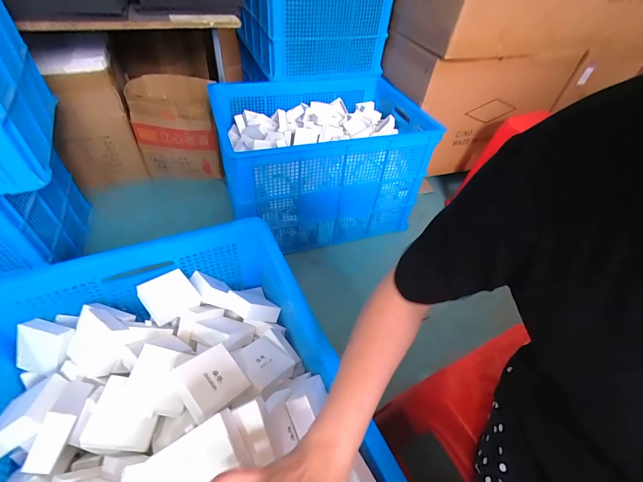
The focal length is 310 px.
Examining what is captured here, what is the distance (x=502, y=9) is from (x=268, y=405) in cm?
145.5

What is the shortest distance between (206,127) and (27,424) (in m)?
1.36

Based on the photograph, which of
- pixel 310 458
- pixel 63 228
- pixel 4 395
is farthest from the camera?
pixel 63 228

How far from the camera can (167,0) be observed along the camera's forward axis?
120.6 cm

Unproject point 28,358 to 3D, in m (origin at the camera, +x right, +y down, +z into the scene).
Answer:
(-0.577, 0.232, 0.611)

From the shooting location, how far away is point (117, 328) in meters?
0.58

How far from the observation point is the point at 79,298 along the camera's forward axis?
2.161 ft

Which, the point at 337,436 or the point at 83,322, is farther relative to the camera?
the point at 83,322

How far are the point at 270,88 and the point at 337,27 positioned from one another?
384 millimetres

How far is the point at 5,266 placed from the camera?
97.6cm

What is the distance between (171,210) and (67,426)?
1.26 m

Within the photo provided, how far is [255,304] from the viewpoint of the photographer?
67.3cm

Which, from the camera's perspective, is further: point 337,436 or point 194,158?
point 194,158

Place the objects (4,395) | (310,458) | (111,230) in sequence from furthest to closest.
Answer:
1. (111,230)
2. (4,395)
3. (310,458)

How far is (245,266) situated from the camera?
81.8 cm

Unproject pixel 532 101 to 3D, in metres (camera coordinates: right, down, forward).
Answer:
(1.021, -0.674, 1.502)

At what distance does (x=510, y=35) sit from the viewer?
1202mm

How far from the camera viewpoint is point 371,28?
54.28 inches

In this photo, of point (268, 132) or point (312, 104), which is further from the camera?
point (312, 104)

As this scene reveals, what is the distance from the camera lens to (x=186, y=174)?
1.67 metres

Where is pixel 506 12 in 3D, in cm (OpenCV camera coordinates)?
(67.2, -83.0, 112.9)

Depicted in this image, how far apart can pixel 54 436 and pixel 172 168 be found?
142.9cm

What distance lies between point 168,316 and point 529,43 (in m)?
1.63
